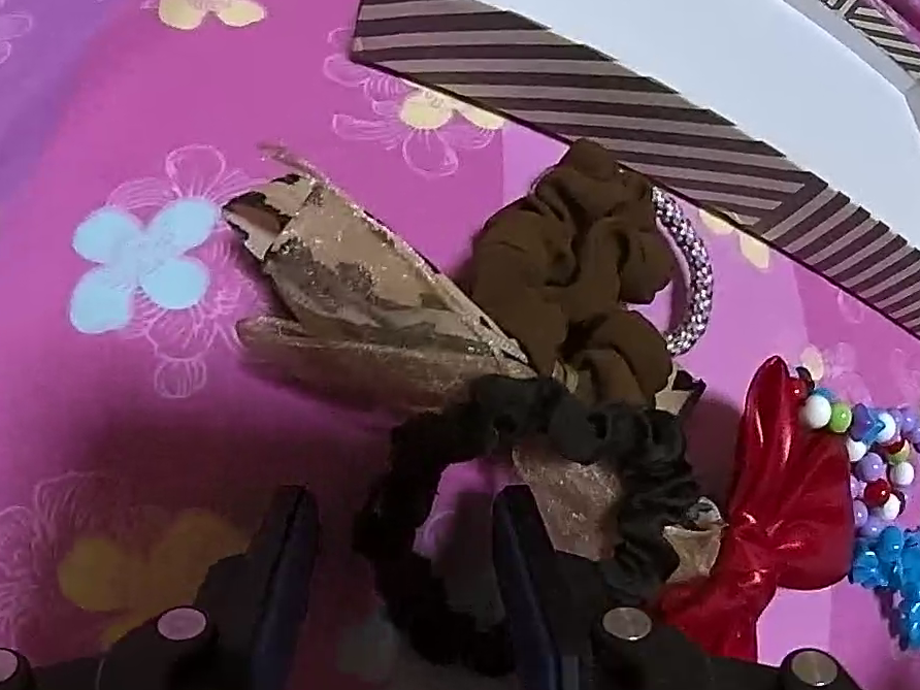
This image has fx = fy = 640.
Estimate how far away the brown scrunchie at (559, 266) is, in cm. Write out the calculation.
Physical span ≈ 5.4 cm
Edge pixels: (522, 198), (672, 363)
Span in pixels = √((672 - 522)² + (363 - 198)²) = 223 px
Distance from the camera = focal length × physical span / span in pixels = 640 × 5.4 / 223 = 15.5 cm
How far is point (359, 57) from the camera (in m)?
0.180
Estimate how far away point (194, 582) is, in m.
0.117
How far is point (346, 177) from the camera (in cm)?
16.5
